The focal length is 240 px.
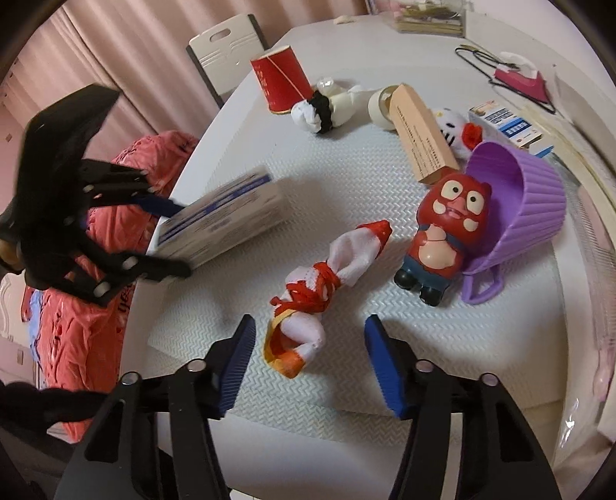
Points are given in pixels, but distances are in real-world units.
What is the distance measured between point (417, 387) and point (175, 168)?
1369 millimetres

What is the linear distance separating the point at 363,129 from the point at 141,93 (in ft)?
5.59

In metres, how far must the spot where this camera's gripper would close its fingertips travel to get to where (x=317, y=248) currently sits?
0.06

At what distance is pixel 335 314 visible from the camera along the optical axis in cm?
13.8

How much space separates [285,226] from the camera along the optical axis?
0.18 metres

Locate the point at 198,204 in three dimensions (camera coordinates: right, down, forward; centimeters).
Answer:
(-7.4, -3.9, 14.7)

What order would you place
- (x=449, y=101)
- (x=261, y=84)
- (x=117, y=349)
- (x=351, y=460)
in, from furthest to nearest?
(x=117, y=349) > (x=261, y=84) > (x=449, y=101) > (x=351, y=460)

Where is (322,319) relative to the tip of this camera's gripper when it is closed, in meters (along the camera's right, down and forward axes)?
(0.008, -0.002, 0.010)

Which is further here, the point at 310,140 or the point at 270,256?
the point at 310,140

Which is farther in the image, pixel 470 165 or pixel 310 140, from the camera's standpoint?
pixel 310 140

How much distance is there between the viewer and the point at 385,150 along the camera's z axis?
179 mm

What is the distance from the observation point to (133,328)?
19.1 cm

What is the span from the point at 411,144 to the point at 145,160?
1270 millimetres

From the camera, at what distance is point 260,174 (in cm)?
15.0

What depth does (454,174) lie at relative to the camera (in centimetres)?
10.9

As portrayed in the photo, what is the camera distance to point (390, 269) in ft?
0.45

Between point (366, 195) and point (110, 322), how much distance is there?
1.07 metres

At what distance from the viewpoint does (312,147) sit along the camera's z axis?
0.21m

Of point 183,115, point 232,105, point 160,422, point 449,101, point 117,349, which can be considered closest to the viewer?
point 160,422

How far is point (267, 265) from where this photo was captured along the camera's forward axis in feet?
0.55

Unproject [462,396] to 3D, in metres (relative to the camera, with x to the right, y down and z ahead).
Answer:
(0.055, 0.048, 0.061)

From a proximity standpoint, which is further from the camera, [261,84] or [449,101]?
[261,84]

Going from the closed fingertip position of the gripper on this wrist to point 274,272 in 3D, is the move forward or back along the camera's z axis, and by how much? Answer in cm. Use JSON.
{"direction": "forward", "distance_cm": 3.3}

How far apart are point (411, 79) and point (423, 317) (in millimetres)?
307

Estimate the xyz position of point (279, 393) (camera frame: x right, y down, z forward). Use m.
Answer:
(-0.016, 0.079, 0.127)

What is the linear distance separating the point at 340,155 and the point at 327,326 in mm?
143

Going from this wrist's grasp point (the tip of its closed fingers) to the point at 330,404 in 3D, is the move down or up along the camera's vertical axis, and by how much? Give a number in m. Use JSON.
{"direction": "down", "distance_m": 0.044}
